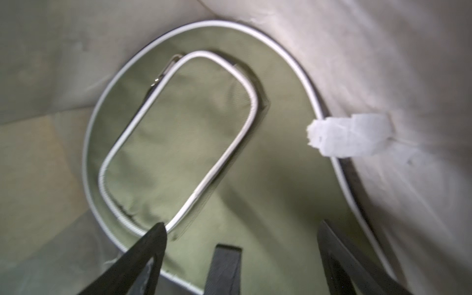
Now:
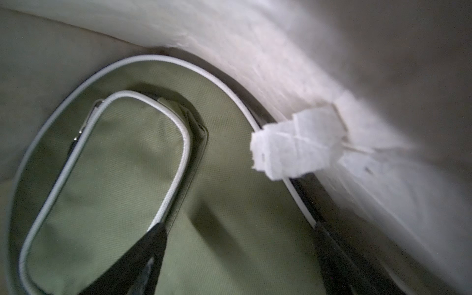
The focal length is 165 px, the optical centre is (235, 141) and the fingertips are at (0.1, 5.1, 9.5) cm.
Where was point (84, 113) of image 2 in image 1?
[161, 64]
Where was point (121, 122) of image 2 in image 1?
[195, 79]
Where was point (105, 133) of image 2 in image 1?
[179, 85]
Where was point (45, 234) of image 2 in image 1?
[120, 158]
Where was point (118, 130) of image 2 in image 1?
[191, 85]
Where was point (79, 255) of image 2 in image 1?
[146, 180]
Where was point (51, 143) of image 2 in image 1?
[127, 83]
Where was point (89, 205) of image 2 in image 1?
[159, 143]
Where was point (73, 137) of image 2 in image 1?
[149, 83]
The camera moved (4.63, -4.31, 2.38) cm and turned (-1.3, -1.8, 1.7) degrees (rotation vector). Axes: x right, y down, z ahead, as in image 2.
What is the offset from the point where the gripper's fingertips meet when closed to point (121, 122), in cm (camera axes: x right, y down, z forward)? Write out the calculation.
Match in image 1: (195, 79)
Lens distortion: small
Corrected for the turn = (195, 79) rotated by (1.3, 1.8, -1.7) degrees = (198, 76)
Disparity in x = 198 − 121 = 77 px
Pixels from centre = 198 − 235 = -37 px
Depth = (focal length × move right − pixels from centre × move ahead) ÷ disparity = (165 × 4.63 − (-37) × 2.38) ÷ 77 = (763.95 − (-88.06)) ÷ 77 = 852.01 ÷ 77 = 11.1 cm
Right of the camera = (x − centre x) × depth ÷ focal length = (121 − 235) × 11.1 ÷ 165 = -7.7 cm
Down from the camera = (y − centre y) × depth ÷ focal length = (122 − 141) × 11.1 ÷ 165 = -1.3 cm
From the fingertips = (right, down, depth) − fingertips = (-7.7, -1.3, 11.1) − (0.1, 5.1, 9.5) = (-7.8, -6.4, 1.6) cm
Between the fingers? no
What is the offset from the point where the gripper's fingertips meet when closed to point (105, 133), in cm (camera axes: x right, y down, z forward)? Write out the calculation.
Match in image 1: (179, 85)
Lens distortion: small
Corrected for the turn = (179, 85) rotated by (1.3, 1.8, -1.7) degrees = (183, 83)
Disparity in x = 183 − 105 = 78 px
Pixels from centre = 183 − 235 = -52 px
Depth = (focal length × move right − pixels from centre × move ahead) ÷ disparity = (165 × 4.63 − (-52) × 2.38) ÷ 78 = (763.95 − (-123.76)) ÷ 78 = 887.71 ÷ 78 = 11.4 cm
Right of the camera = (x − centre x) × depth ÷ focal length = (105 − 235) × 11.4 ÷ 165 = -9.0 cm
Down from the camera = (y − centre y) × depth ÷ focal length = (133 − 141) × 11.4 ÷ 165 = -0.6 cm
From the fingertips = (right, down, depth) − fingertips = (-9.0, -0.6, 11.4) − (0.1, 5.1, 9.5) = (-9.1, -5.7, 1.9) cm
Between the fingers? no
